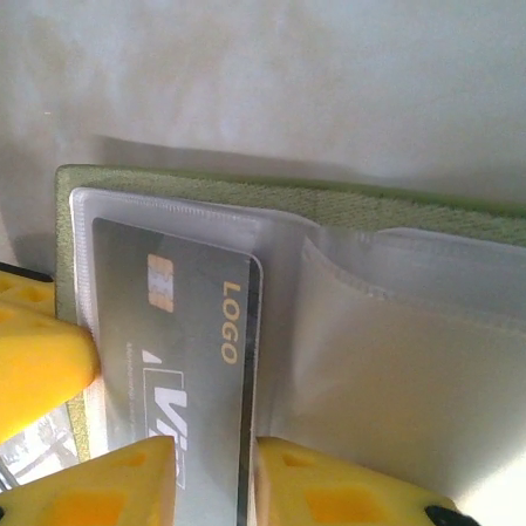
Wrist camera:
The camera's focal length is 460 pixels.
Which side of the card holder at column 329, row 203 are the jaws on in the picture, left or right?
left
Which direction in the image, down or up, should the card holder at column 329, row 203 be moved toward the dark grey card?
down
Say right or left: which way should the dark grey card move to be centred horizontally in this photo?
right
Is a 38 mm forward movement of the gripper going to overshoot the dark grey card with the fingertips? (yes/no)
yes
